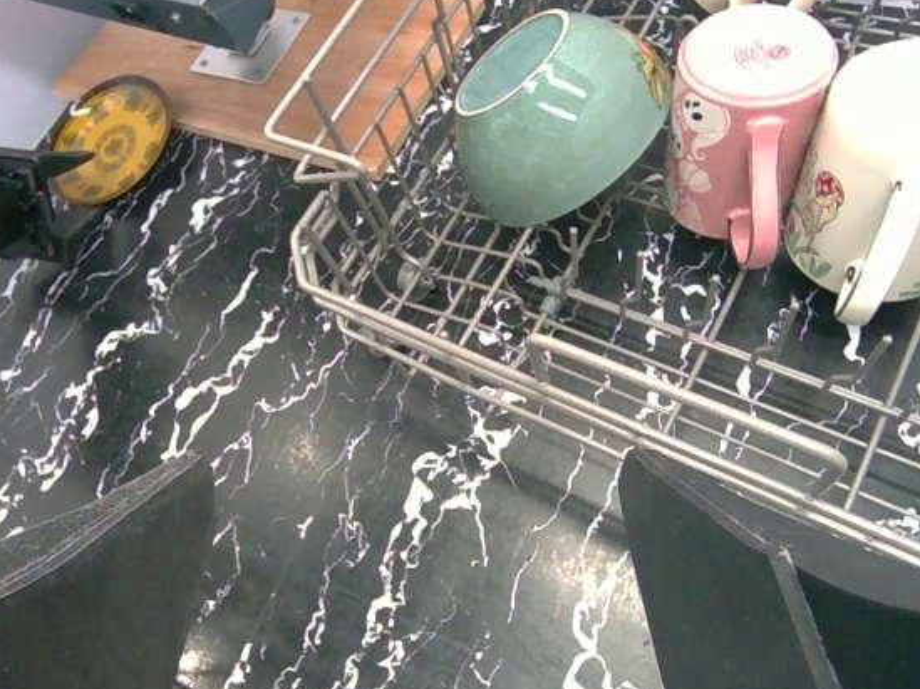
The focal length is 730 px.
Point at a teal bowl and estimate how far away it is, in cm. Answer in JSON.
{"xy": [555, 88], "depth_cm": 43.7}
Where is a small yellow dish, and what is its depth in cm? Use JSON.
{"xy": [111, 134], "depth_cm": 74.6}
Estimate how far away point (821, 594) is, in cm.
7.6
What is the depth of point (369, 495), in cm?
52.3
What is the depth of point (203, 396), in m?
0.594
